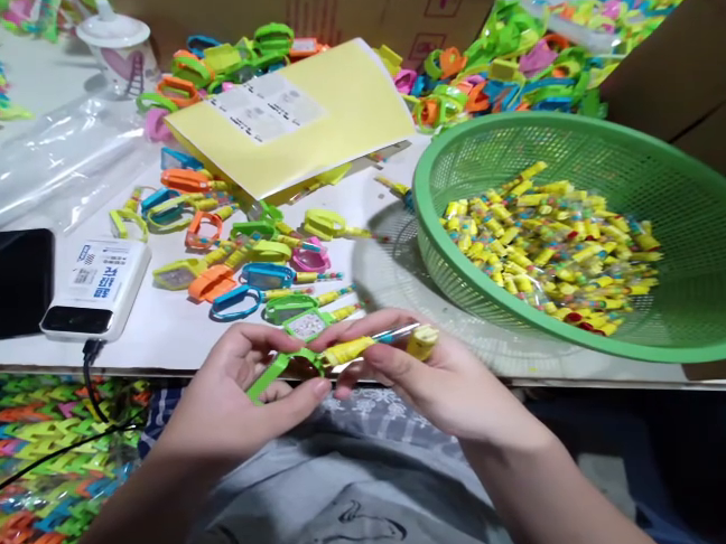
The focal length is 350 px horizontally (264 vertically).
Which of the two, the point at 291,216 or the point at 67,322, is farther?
the point at 291,216

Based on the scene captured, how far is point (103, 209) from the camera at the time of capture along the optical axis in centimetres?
40.4

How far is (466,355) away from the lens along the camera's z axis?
0.20m

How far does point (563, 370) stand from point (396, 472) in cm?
24.5

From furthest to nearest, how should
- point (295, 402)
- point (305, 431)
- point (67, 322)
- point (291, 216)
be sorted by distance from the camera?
point (291, 216) > point (305, 431) > point (67, 322) > point (295, 402)

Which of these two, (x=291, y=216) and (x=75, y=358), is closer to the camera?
(x=75, y=358)

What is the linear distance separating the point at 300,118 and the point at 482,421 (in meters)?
0.50

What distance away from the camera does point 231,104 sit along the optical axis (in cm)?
48.7

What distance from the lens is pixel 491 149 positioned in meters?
0.56

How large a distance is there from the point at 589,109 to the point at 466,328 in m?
0.52

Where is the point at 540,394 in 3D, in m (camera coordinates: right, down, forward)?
(0.466, 0.433, 0.959)

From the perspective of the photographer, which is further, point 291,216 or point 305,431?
point 291,216

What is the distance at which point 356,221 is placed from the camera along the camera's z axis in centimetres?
47.6

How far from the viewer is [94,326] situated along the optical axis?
295 mm

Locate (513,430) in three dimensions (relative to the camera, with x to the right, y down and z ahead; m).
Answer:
(0.084, 0.119, 0.198)

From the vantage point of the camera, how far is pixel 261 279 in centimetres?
37.3

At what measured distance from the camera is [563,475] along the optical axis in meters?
0.21

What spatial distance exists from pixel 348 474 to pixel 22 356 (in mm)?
362

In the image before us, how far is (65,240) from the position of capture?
37.2 centimetres

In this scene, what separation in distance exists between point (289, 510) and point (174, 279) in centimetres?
30.5

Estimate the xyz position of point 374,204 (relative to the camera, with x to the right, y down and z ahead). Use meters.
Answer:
(0.012, -0.120, 0.505)

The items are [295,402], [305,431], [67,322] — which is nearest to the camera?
[295,402]

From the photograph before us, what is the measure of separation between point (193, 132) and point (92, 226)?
9.11 inches
